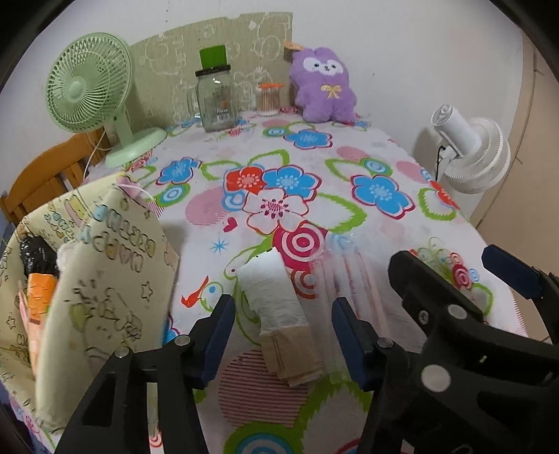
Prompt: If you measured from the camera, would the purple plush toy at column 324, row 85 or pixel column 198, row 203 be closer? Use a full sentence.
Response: Between the purple plush toy at column 324, row 85 and pixel column 198, row 203, the one more in the foreground is pixel column 198, row 203.

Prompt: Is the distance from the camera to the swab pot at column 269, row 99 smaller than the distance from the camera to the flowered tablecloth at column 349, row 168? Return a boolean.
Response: False

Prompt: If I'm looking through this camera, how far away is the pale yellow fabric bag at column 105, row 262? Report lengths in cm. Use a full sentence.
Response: Along the camera's viewing axis, the pale yellow fabric bag at column 105, row 262 is 8.2 cm out.

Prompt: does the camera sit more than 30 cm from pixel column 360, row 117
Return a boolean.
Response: True

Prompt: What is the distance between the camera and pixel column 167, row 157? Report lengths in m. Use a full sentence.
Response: Pixel column 167, row 157 lies at roughly 0.330 m from the camera.

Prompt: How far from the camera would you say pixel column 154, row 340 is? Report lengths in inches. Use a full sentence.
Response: The depth of pixel column 154, row 340 is 4.6 in.

